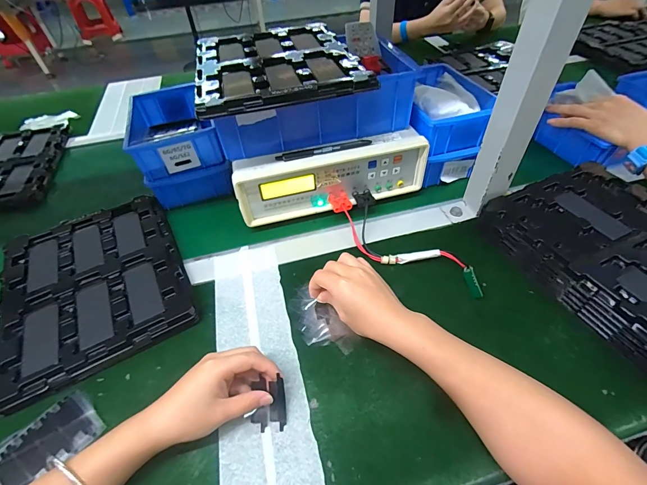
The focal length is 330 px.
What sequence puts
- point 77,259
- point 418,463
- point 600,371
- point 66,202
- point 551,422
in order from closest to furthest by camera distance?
point 551,422 < point 418,463 < point 600,371 < point 77,259 < point 66,202

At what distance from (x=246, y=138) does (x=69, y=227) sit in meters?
0.320

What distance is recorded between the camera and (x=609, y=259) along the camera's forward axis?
38.4cm

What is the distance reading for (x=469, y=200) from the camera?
0.509 meters

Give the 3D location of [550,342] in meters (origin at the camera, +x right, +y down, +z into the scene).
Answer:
(0.255, 0.112, 0.371)

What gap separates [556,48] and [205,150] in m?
0.457

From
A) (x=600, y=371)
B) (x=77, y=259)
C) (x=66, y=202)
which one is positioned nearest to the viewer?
(x=600, y=371)

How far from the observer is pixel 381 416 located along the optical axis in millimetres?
330

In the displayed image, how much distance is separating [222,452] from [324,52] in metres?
0.513

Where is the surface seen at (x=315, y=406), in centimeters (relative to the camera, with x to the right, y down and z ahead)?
(-0.8, 16.9, 33.9)

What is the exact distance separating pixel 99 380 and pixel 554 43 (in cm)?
60.4

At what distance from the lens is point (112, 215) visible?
0.534 m

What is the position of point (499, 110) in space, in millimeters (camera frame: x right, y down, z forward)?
(217, -162, 406)

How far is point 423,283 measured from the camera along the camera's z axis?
428 millimetres

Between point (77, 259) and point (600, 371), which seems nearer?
point (600, 371)

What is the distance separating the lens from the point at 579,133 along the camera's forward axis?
0.543 metres

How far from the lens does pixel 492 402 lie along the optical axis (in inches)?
11.26

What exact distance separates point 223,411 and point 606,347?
400 mm

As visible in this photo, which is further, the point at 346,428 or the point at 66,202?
the point at 66,202

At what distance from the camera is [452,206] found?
521 mm

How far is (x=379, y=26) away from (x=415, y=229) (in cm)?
47.2

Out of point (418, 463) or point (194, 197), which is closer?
point (418, 463)

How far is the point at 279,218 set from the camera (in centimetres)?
51.2
